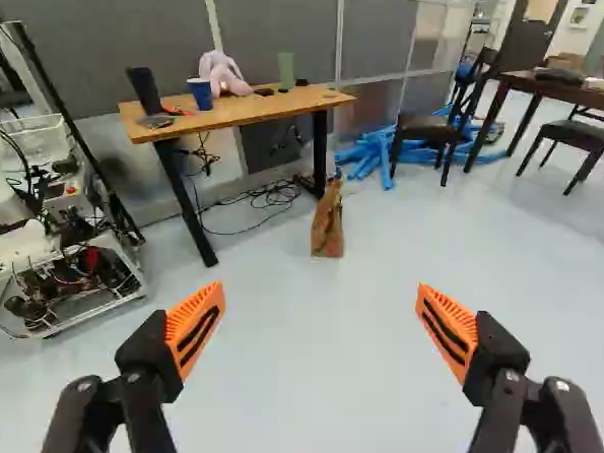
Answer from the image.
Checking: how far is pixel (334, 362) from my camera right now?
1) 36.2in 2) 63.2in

1)

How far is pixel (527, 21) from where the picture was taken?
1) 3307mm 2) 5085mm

2)

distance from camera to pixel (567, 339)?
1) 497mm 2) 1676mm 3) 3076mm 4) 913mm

4)

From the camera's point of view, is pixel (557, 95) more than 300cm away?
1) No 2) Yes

1)

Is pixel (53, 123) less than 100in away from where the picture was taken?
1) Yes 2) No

1)

